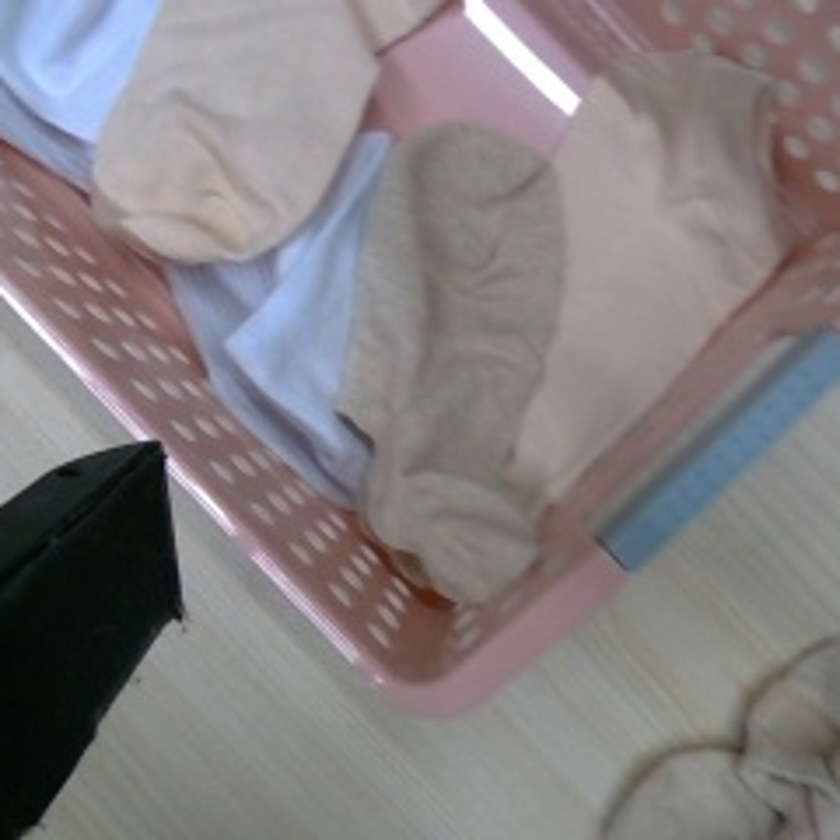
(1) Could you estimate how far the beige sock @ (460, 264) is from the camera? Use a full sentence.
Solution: The beige sock @ (460, 264) sits 25.7 cm from the camera.
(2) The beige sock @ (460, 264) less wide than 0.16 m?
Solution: yep
